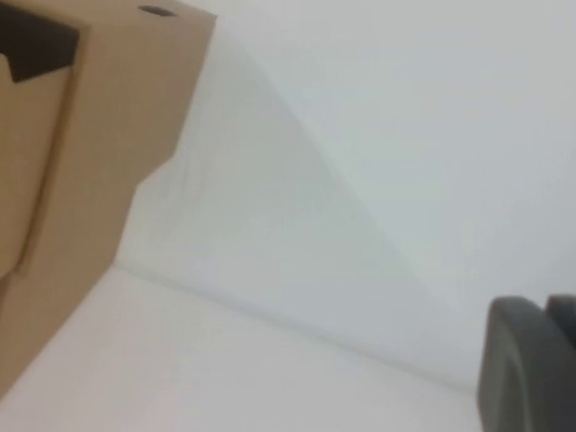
Measured point to point, the white wall at pixel (x=424, y=86) and the surface at (x=357, y=373) are 30.1 centimeters apart.
Measured point to point, the surface at (x=238, y=142) and the surface at (x=500, y=361) are 65.4 centimeters apart.
Measured point to point, the surface at (x=186, y=270) and the surface at (x=53, y=245) are 34.1 centimeters apart.
Measured point to point, the surface at (x=534, y=236) and the surface at (x=451, y=23) are 23.0 centimeters apart.
In camera coordinates, the white wall at pixel (x=424, y=86) has a depth of 71.9 centimeters.
The surface at (x=500, y=361) sits 11.0 centimeters from the camera.
